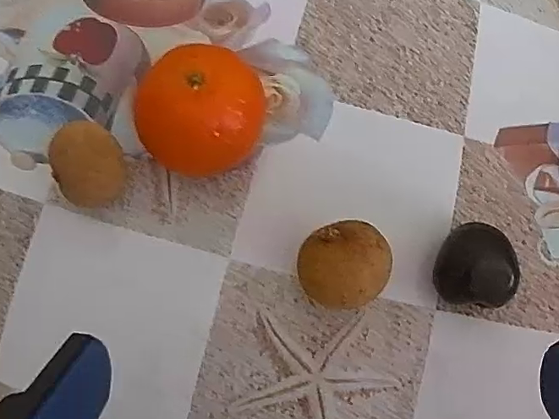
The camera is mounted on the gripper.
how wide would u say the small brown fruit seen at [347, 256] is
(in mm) 26
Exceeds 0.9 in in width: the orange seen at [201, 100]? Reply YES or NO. YES.
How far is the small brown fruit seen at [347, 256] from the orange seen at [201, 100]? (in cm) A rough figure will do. 6
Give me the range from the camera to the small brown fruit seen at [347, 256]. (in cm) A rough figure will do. 14
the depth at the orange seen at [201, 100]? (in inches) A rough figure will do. 5
